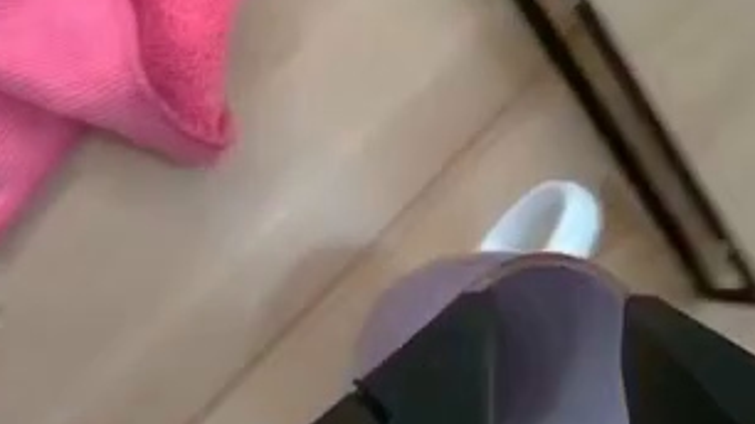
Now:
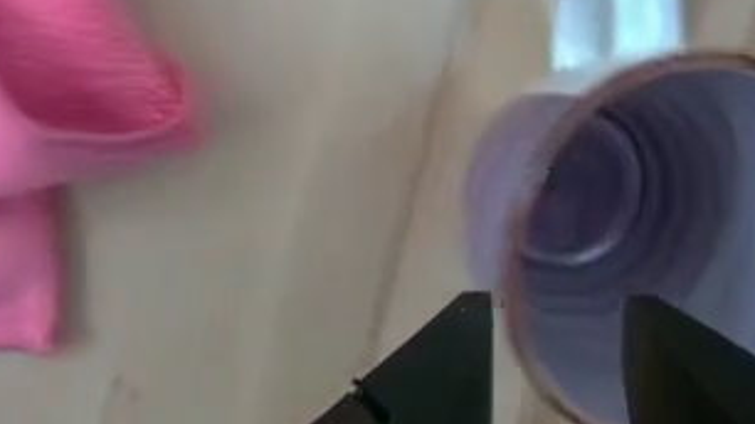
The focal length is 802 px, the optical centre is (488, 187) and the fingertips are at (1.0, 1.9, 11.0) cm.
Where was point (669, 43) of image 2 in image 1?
[582, 258]
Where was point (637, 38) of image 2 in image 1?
[562, 248]
